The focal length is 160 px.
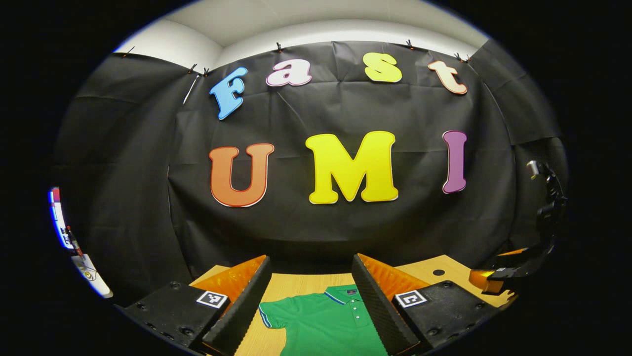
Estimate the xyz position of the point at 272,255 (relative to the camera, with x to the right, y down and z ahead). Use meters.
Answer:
(-0.171, 0.350, 0.547)

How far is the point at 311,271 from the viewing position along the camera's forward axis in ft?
1.798

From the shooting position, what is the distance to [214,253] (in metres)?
0.558

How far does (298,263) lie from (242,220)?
29.6 cm

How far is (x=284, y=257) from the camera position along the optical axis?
1.797ft

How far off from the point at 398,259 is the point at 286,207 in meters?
0.548

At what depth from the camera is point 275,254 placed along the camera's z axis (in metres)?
0.548

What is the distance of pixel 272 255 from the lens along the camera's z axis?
1.795ft

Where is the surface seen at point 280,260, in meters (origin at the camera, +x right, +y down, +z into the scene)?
(-0.141, 0.376, 0.547)

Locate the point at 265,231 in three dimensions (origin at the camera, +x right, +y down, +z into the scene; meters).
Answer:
(-0.186, 0.225, 0.547)

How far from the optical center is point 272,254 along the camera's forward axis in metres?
0.549

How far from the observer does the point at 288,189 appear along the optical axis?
544 millimetres

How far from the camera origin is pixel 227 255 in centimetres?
55.5

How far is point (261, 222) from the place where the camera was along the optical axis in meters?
0.547
